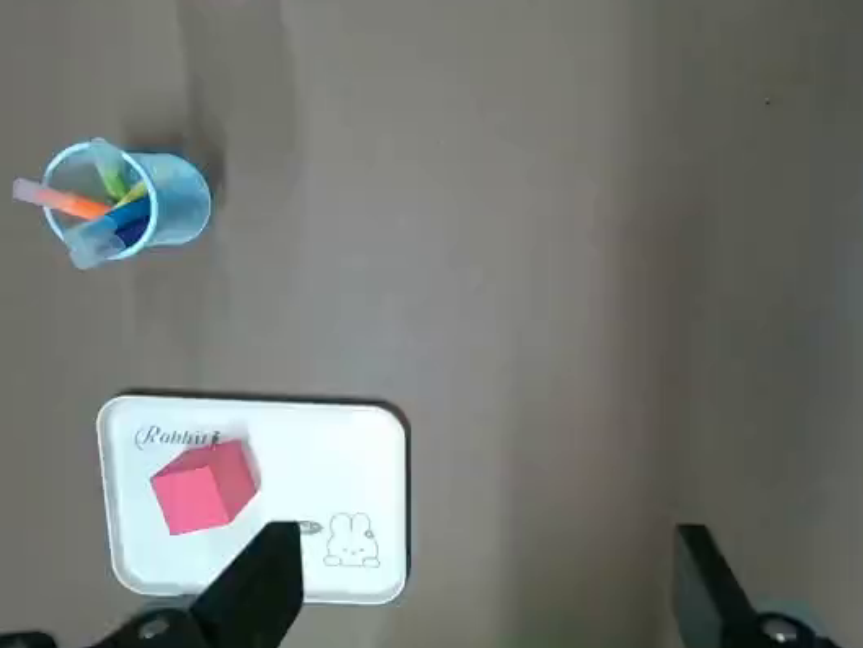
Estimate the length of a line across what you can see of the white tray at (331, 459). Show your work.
True size ≈ 30.8 cm
Edges: (105, 493), (406, 506)
Size in pixels = √((406 − 105)² + (506 − 493)²) = 301 px
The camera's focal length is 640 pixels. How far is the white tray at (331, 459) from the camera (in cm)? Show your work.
Depth = focal length × true size / size in pixels = 640 × 30.8 / 301 = 65.5 cm
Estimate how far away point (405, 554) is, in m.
0.658
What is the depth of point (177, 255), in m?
0.590
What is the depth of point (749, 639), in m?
0.095
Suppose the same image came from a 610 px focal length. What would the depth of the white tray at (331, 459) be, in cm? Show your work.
Depth = focal length × true size / size in pixels = 610 × 30.8 / 301 = 62.4 cm
